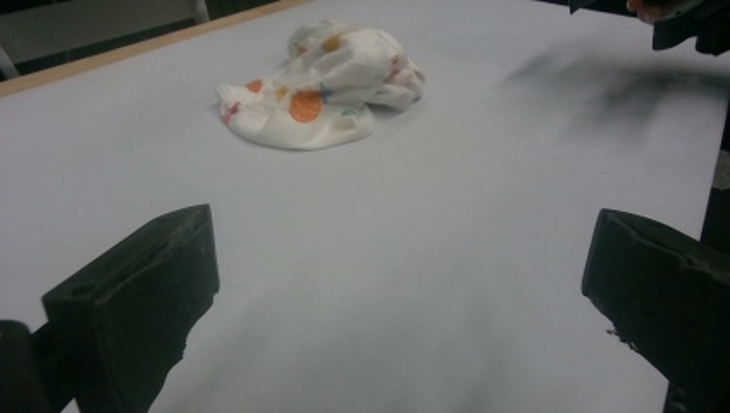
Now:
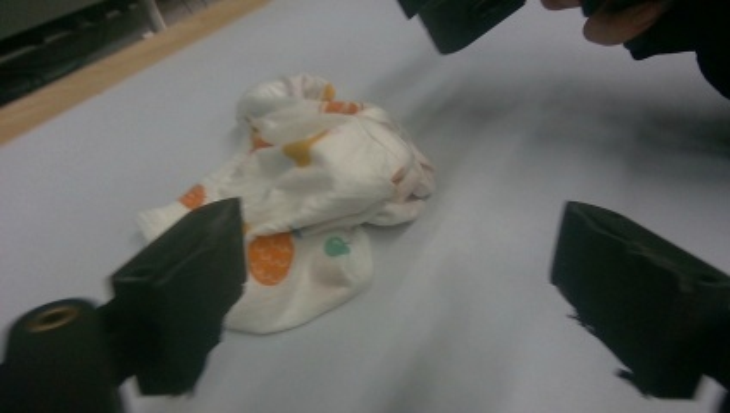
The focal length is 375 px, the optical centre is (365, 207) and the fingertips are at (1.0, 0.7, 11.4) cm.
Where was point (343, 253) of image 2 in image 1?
[354, 115]
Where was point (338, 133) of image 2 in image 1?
[359, 31]
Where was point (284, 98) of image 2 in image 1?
[324, 25]
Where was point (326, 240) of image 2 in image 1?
[343, 110]
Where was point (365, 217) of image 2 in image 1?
[370, 93]
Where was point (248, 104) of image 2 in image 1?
[297, 33]
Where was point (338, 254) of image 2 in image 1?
[351, 115]
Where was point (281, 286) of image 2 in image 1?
[310, 125]
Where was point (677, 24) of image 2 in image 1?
out of view
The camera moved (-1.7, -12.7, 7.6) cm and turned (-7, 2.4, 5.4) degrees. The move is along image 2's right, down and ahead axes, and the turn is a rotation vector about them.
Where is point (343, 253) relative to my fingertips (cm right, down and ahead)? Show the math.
Same point in image 1: (354, 115)
Lens distortion: small
With the camera's turn undone = (354, 115) rotated by (7, -2.4, -5.4) degrees = (326, 67)
Disparity in y = 67 - 253 = -186 px
Pixels from centre = 67 - 207 = -140 px
Depth = (focal length * move down - pixels from centre * move ahead) / disparity = (375 * (-12.7) - (-140) * 7.6) / (-186) = (-4762.5 - (-1064)) / (-186) = -3698.5 / (-186) = 19.9 cm
Right of the camera = (x - centre x) * depth / focal length = (343 - 365) * 19.9 / 375 = -1.2 cm
Down from the camera = (y - centre y) * depth / focal length = (253 - 207) * 19.9 / 375 = 2.4 cm
From the fingertips = (right, down, depth) - fingertips = (-1.2, 2.4, 19.9) - (1.0, 0.7, 11.4) = (-2.2, 1.7, 8.5) cm
Would the fingertips close on that exact spot? no
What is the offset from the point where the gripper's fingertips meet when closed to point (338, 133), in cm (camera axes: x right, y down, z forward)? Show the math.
Same point in image 1: (359, 31)
Lens distortion: small
With the camera's turn undone = (359, 31) rotated by (7, -2.4, -5.4) degrees = (322, -27)
Disparity in y = -27 - 133 = -160 px
Pixels from centre = -27 - 207 = -234 px
Depth = (focal length * move down - pixels from centre * move ahead) / disparity = (375 * (-12.7) - (-234) * 7.6) / (-160) = (-4762.5 - (-1778.4)) / (-160) = -2984.1 / (-160) = 18.7 cm
Right of the camera = (x - centre x) * depth / focal length = (338 - 365) * 18.7 / 375 = -1.3 cm
Down from the camera = (y - centre y) * depth / focal length = (133 - 207) * 18.7 / 375 = -3.7 cm
From the fingertips = (right, down, depth) - fingertips = (-1.3, -3.7, 18.7) - (1.0, 0.7, 11.4) = (-2.3, -4.4, 7.3) cm
Would the fingertips close on that exact spot? no
